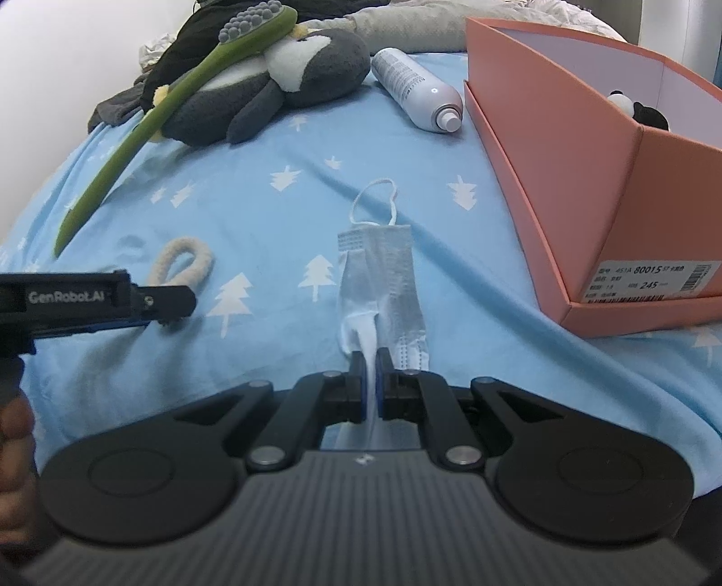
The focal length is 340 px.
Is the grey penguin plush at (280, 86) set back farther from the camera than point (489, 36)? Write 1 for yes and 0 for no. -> 1
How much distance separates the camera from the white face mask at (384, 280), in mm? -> ~157 millimetres
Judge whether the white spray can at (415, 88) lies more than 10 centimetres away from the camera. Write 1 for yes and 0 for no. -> 1
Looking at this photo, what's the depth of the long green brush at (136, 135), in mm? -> ~304 millimetres
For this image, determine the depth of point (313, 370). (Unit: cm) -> ~17 centimetres
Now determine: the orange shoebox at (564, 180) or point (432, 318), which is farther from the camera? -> point (432, 318)
